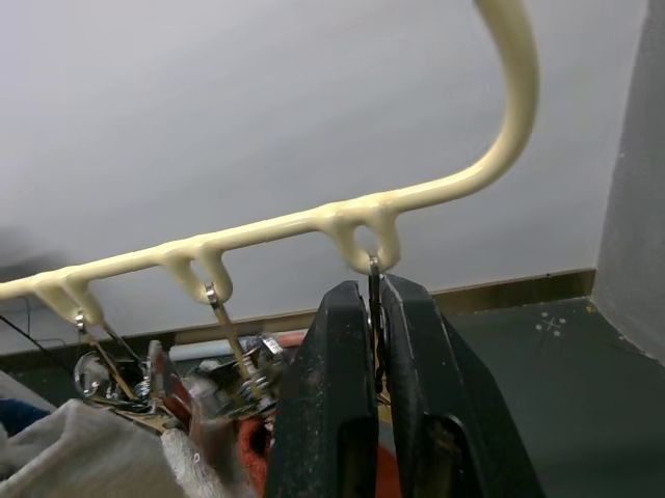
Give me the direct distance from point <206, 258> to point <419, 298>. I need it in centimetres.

6

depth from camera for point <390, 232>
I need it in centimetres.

10

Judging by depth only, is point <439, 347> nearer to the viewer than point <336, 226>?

yep

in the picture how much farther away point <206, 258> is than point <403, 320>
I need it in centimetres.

4

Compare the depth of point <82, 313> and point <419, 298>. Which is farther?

point <82, 313>

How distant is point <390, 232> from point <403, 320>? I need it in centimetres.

3

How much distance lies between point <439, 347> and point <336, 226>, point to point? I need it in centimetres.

4

